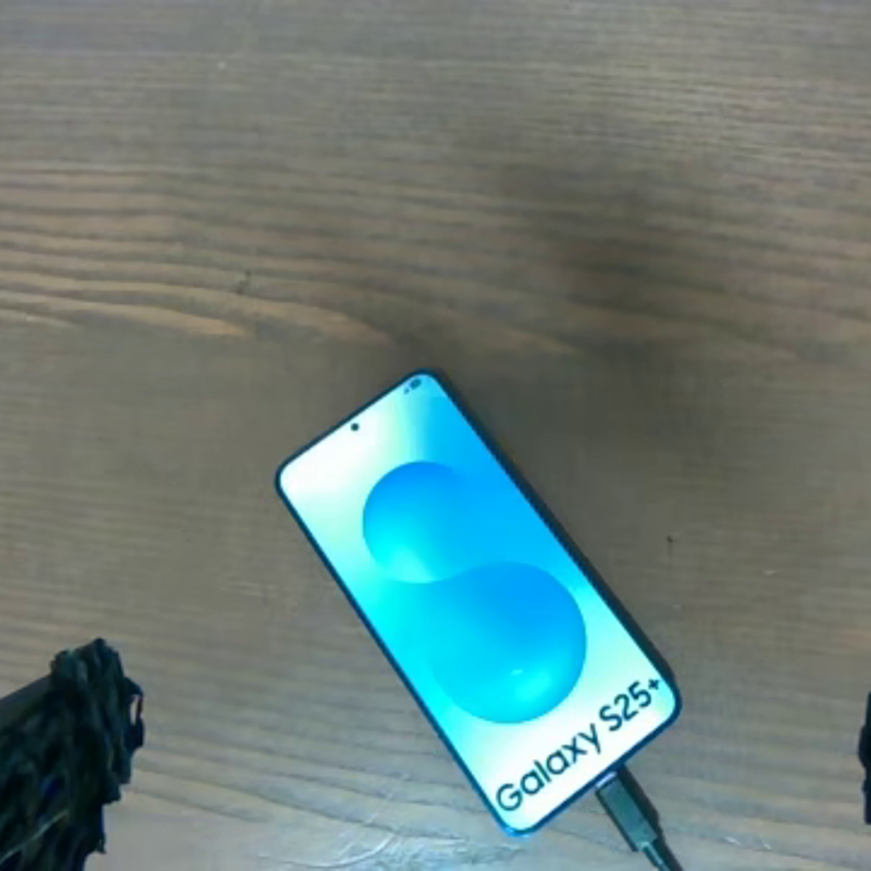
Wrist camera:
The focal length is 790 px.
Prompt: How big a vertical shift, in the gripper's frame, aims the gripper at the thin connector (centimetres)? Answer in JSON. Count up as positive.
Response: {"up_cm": -15.1}

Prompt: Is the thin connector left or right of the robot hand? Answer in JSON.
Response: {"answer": "right"}

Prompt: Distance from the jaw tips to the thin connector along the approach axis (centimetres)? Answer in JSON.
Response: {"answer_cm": 11.1}

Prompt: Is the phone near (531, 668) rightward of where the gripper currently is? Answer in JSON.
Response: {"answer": true}

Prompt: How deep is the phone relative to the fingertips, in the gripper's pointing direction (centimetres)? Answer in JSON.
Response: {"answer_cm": 13.5}

